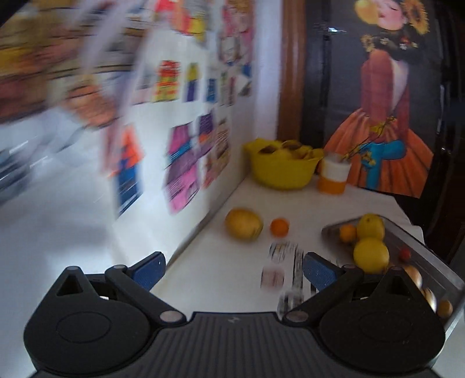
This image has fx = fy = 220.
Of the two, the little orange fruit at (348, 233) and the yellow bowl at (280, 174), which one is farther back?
That would be the yellow bowl.
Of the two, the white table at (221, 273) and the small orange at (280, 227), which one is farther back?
That would be the small orange.
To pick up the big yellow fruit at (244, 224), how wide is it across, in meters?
0.063 meters or so.
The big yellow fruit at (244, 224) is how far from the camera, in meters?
It's 0.331 meters away.
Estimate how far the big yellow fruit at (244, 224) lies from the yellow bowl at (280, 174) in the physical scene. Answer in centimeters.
That's roughly 22.6 centimeters.
